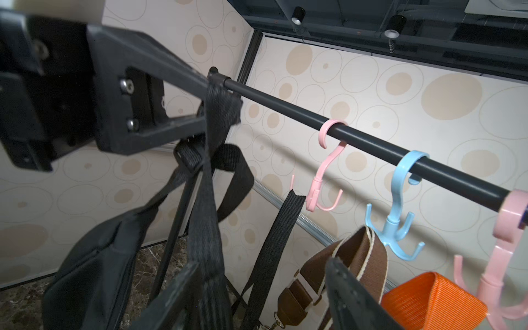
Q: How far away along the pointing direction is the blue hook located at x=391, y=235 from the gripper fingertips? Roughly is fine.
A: 10 cm
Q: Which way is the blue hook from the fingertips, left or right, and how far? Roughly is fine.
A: Right: 15 cm
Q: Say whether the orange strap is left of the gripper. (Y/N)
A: N
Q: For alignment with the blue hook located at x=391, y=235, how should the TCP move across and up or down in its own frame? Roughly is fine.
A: Right: 15 cm, then down: 8 cm
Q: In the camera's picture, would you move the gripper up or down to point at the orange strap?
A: Down
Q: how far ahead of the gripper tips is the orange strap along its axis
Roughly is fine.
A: 4 cm
